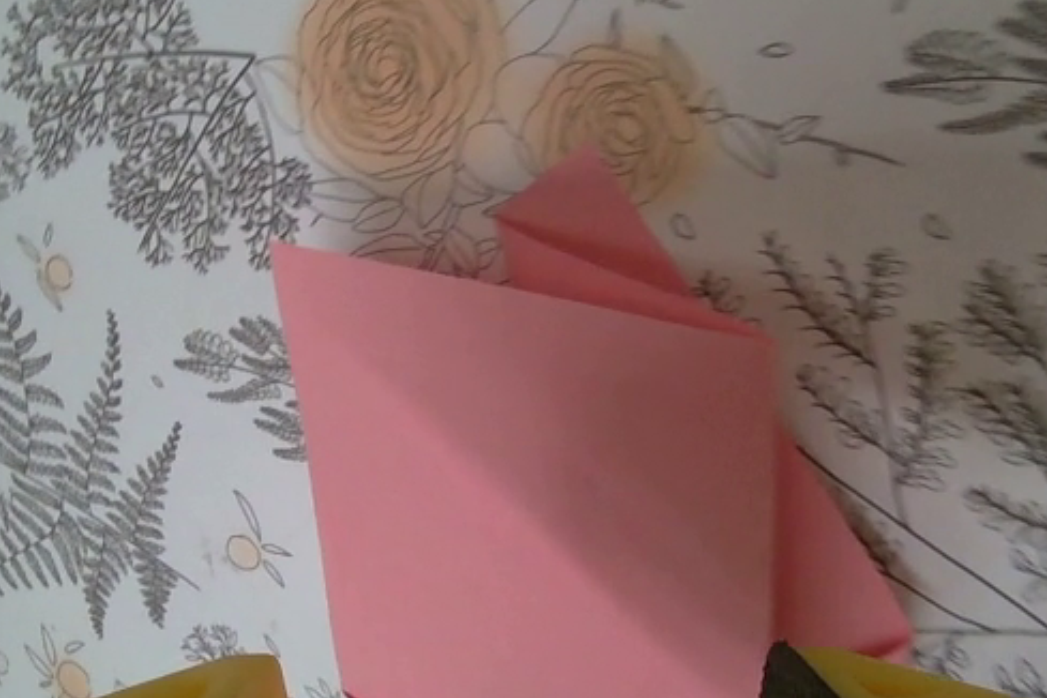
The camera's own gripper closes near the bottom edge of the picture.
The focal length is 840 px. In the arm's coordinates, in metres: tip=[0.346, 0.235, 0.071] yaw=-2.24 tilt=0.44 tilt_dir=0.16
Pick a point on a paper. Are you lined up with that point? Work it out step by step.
Paper: pixel (579, 549)
Spot straight below the gripper: (626, 539)
Gap right in the image ≈ -0.008 m
Gap up in the image ≈ -0.003 m
Image right, in the arm's axes = (cos(yaw), sin(yaw)) = (cos(-2.24), sin(-2.24)) = (-0.620, -0.784)
Image up, in the arm's axes = (-sin(yaw), cos(yaw)) = (0.784, -0.620)
Move = gap right × image right + gap up × image up = -0.008 × (-0.620, -0.784) + (-0.003) × (0.784, -0.620) = (0.003, 0.008) m
Goal = tip + move = (0.346, 0.235) + (0.003, 0.008) = (0.349, 0.243) m
Length of the move = √(0.003² + 0.008²) = 0.009 m
Lined up (within 0.02 m)? 0.009 < 0.02, so yes
